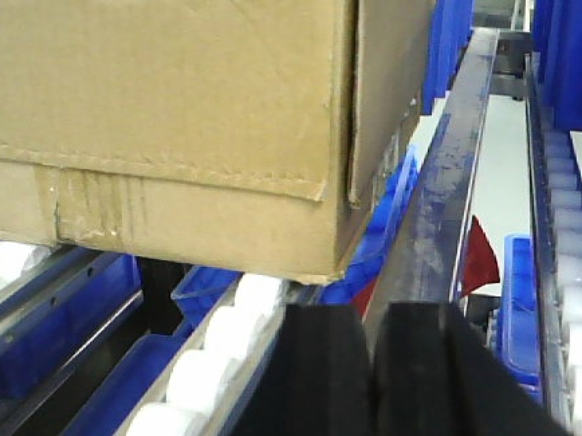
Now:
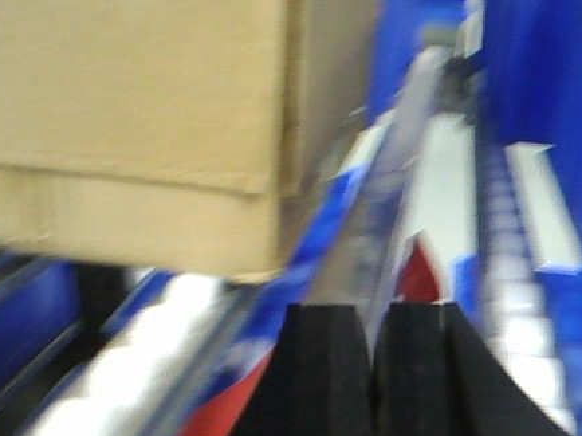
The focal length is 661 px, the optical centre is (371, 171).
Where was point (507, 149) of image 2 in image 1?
[567, 134]
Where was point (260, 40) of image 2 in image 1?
[321, 50]
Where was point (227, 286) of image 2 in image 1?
[291, 284]
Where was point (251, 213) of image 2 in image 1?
[312, 220]
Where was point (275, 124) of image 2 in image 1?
[335, 132]
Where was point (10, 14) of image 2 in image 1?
[78, 25]
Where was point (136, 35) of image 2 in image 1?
[199, 46]
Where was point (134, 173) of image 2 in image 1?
[199, 179]
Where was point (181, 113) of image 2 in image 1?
[244, 121]
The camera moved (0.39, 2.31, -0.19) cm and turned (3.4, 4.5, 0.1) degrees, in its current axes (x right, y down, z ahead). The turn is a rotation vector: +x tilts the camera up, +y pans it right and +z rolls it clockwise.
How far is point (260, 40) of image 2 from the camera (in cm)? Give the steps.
Same point in image 1: (321, 50)
Lens distortion: small
With the camera's turn undone = (321, 50) rotated by (-3.4, -4.5, -0.1) degrees = (269, 89)
Shift in y = 89 - 40 = 49 px
Pixels from centre = 89 - 171 = -82 px
Depth = (focal length × move down - pixels from centre × move ahead) / shift = (661 × 2.31 - (-82) × (-0.19)) / 49 = (1526.91 - 15.58) / 49 = 1511.33 / 49 = 30.8 cm
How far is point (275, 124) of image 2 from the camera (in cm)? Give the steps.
Same point in image 1: (335, 132)
Lens distortion: small
With the camera's turn undone = (335, 132) rotated by (-3.4, -4.5, -0.1) degrees = (283, 171)
Shift in y = 171 - 124 = 47 px
Pixels from centre = 171 - 171 = 0 px
Depth = (focal length × move down - pixels from centre × move ahead) / shift = (661 × 2.31 - 0 × (-0.19)) / 47 = (1526.91 - 0) / 47 = 1526.91 / 47 = 32.5 cm
